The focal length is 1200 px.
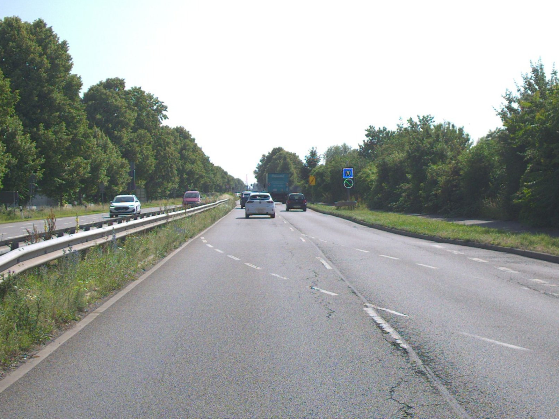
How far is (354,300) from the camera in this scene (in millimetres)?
16793

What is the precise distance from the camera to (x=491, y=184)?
5897 cm

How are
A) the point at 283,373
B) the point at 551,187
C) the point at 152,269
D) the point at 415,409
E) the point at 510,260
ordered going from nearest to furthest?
the point at 415,409
the point at 283,373
the point at 152,269
the point at 510,260
the point at 551,187

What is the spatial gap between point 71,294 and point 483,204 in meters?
45.3

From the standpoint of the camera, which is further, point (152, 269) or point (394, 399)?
point (152, 269)

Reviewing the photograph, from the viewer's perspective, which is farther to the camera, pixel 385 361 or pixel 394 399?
pixel 385 361

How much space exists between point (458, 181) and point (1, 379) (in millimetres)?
55869

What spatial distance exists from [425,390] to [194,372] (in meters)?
1.96

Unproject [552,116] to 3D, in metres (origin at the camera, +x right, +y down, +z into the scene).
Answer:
(9.19, -3.13, 40.41)

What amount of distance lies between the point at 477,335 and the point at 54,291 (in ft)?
16.3

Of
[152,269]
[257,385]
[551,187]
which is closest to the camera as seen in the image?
[257,385]

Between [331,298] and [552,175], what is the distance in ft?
81.0

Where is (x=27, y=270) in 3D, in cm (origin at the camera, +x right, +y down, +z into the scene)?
(-299, 71, 1417)

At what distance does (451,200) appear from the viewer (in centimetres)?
6454

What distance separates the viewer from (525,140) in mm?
45253

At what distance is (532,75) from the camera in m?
50.0

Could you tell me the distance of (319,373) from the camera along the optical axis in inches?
401

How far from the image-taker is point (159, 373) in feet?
32.7

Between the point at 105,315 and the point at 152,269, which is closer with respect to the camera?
the point at 105,315

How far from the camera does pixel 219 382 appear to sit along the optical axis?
9.56 metres

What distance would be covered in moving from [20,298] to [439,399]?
17.2 feet

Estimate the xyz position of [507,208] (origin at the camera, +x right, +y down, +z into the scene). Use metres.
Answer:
(10.39, -0.06, 54.61)

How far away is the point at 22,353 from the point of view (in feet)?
34.2
